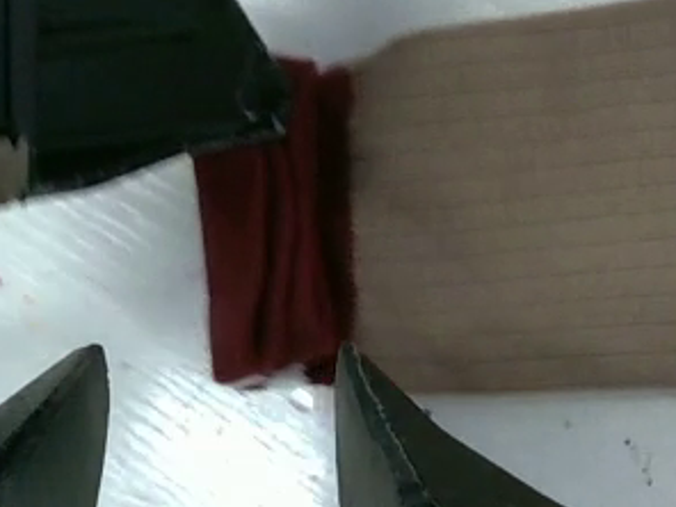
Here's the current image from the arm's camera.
Q: Tell me the distance between the spot at pixel x=284, y=103 and the spot at pixel x=142, y=188. (Unit: cm) Roughly is fine. Digits only.
A: 5
Q: Tell me the distance from the viewpoint to the spot at pixel x=483, y=407. (Unit: cm) Roughly is fine. Digits only.
A: 19
Q: Looking at this photo, what's the depth of the spot at pixel x=142, y=188? (Unit: cm) Roughly is fine. Digits only.
A: 22
